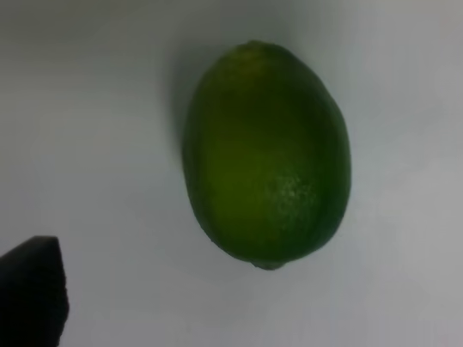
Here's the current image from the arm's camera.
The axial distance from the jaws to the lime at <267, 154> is 0.052 meters.
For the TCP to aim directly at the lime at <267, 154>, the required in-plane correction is 0.006 meters left and 0.008 meters up.
